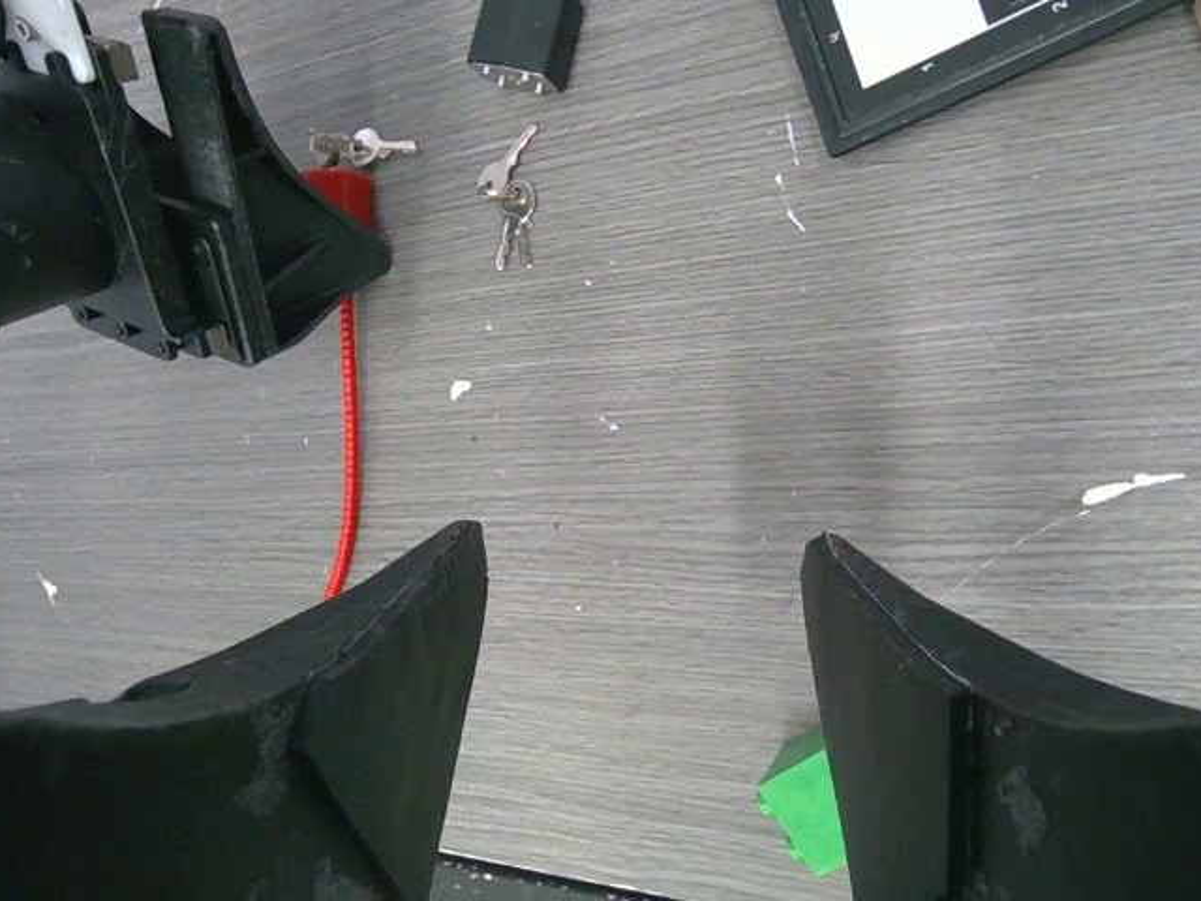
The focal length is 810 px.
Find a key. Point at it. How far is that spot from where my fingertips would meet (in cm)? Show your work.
Where the fingertips would meet: pixel (642, 545), depth ≈ 14.9 cm
Key: pixel (518, 201), depth ≈ 30.3 cm
Forward = object depth − fingertip depth = 30.3 − 14.9 = 15.4 cm
Right of the fingertips ≈ -4.9 cm
Down from the fingertips ≈ -11.1 cm
Total distance = √(forward² + right² + down²) = √(15.4² + (-4.9)² + (-11.1)²) = 19.6 cm
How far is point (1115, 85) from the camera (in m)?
0.229
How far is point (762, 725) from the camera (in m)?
0.279
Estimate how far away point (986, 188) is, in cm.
24.4
